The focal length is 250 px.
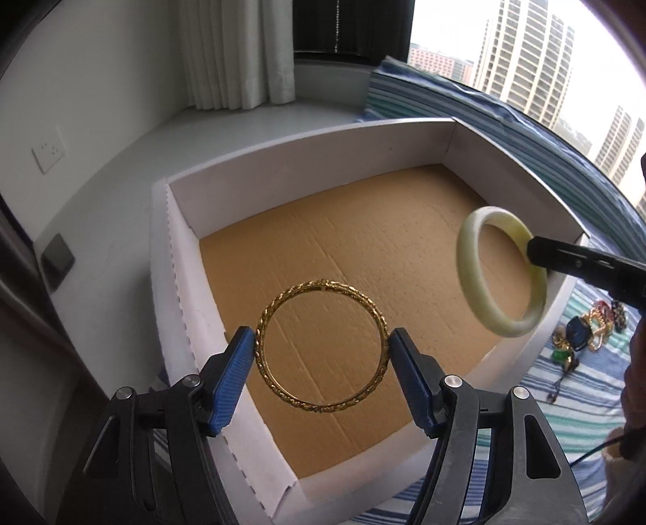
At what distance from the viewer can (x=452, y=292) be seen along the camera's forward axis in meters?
0.249

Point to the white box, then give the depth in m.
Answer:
(177, 291), 0.138 m

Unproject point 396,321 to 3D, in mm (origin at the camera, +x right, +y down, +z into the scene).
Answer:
(73, 52, 230)

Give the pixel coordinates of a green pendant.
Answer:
(558, 355)

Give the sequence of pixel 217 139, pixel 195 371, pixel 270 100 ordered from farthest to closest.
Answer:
pixel 270 100, pixel 217 139, pixel 195 371

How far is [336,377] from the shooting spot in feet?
0.657

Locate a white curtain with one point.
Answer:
[238, 53]

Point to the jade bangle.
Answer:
(477, 291)

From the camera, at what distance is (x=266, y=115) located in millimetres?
518

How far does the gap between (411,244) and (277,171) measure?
0.180m

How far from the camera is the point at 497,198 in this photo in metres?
0.326

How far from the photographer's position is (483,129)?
42.8cm

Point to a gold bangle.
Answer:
(279, 380)

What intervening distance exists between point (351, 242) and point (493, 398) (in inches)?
9.30

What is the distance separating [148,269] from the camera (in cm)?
26.2

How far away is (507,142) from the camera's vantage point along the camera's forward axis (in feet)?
1.365

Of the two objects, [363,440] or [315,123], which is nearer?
[363,440]

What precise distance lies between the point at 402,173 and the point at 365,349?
291 millimetres

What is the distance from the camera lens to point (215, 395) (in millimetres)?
65

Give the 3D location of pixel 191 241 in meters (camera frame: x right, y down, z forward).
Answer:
(-0.139, -0.028, 0.243)

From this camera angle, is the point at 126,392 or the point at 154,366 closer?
the point at 126,392

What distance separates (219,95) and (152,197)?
542 mm
